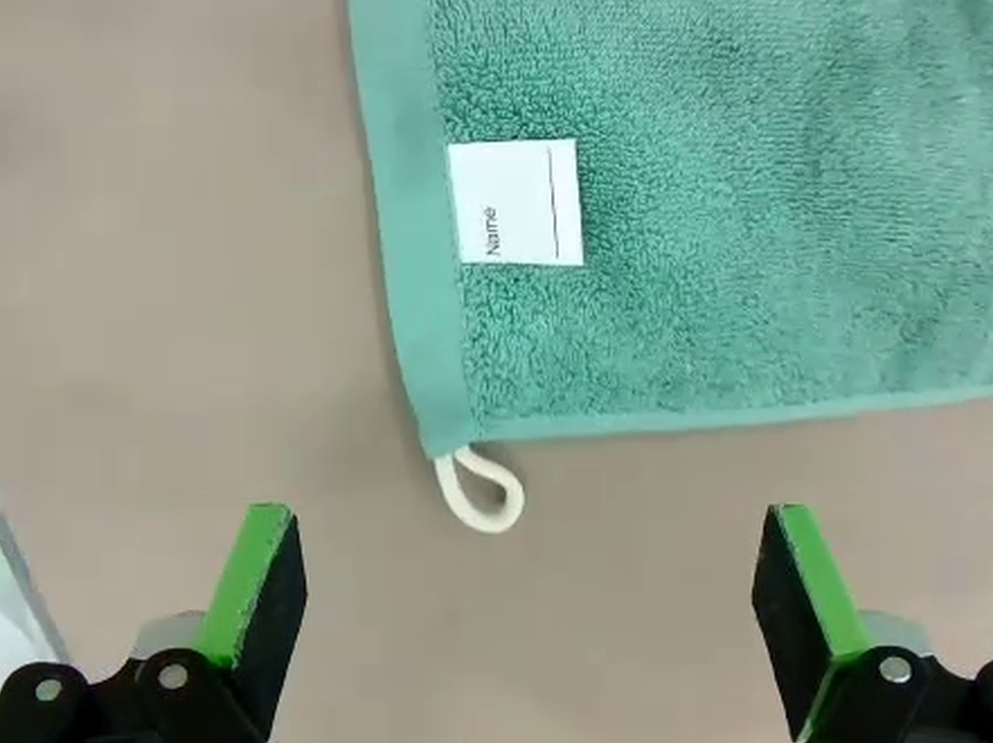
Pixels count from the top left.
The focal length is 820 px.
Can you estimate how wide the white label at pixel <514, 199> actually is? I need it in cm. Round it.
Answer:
3 cm
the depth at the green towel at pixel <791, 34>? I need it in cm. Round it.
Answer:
18 cm
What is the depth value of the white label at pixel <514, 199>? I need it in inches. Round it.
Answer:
8 in
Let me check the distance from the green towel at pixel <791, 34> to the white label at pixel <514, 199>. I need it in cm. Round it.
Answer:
8 cm
